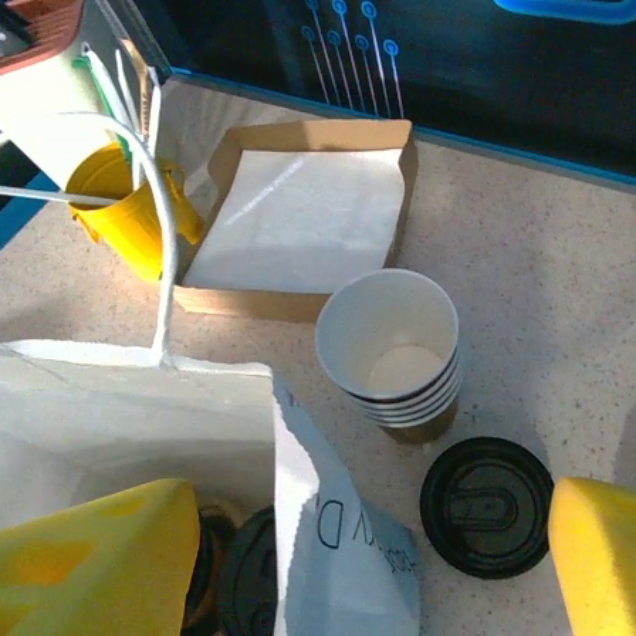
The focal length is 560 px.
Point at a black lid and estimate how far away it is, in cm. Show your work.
Pixel: (486, 490)
Endpoints: (479, 576), (491, 438)
Apparent size = sqrt((491 - 479)^2 + (576 - 438)^2) = 139 px
Physical size ≈ 8.8 cm
Distance = focal length * physical size / apparent size = 560 * 8.8 / 139 = 35.5 cm
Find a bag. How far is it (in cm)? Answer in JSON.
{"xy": [29, 429], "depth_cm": 30.6}
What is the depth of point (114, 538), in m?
0.070
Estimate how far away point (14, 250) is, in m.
0.674
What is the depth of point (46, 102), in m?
0.529
